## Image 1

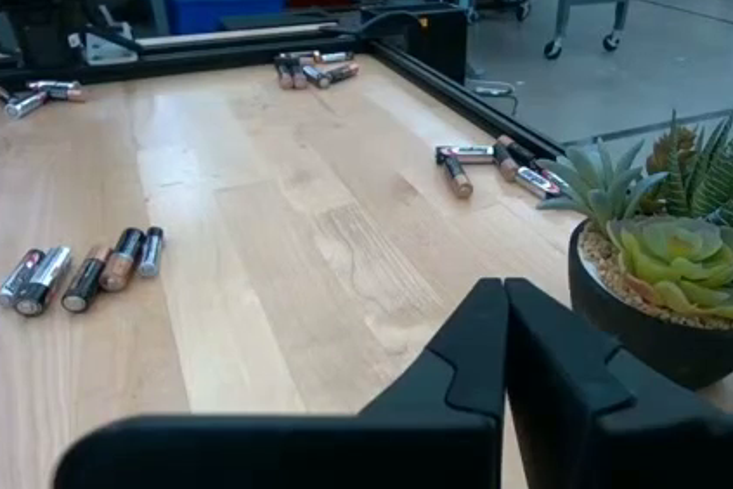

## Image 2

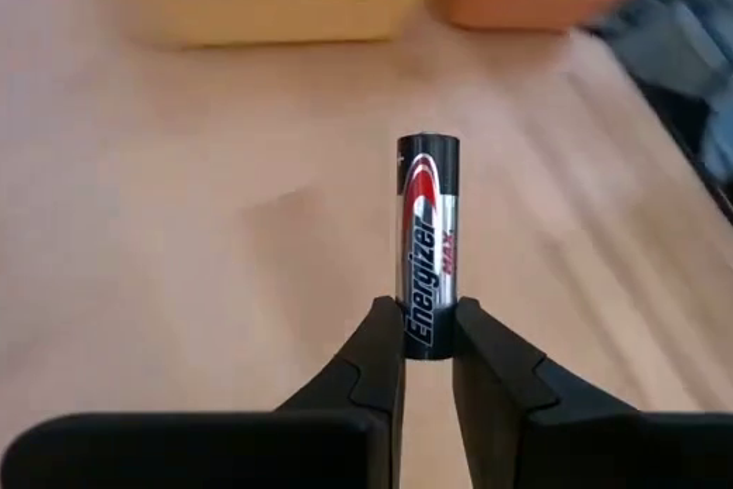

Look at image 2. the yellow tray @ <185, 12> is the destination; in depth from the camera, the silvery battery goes farther
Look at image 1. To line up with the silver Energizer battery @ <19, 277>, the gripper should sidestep left.
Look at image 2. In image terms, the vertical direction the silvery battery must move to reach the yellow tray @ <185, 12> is up.
